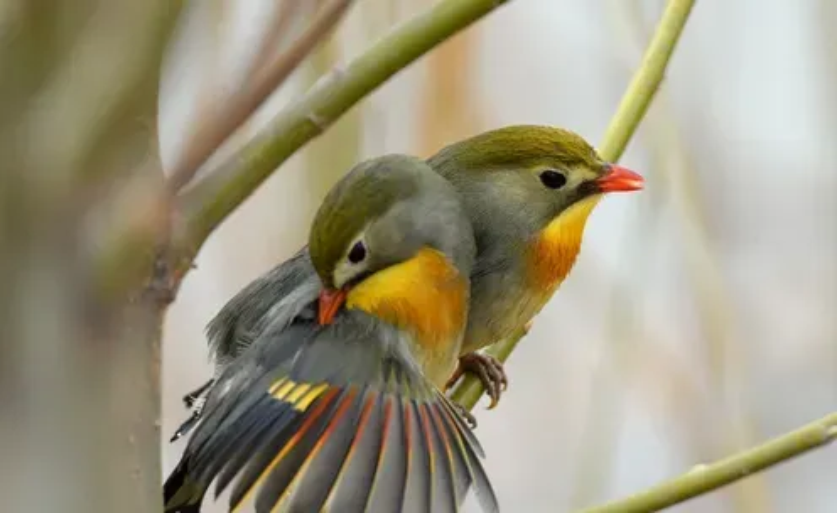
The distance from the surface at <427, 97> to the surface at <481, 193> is 2 inches.
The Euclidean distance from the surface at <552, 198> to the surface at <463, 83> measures 2 inches.
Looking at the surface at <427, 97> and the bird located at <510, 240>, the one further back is the surface at <427, 97>.
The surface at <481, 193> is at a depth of 13 inches.
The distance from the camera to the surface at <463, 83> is 15 inches.
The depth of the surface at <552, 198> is 13 inches.
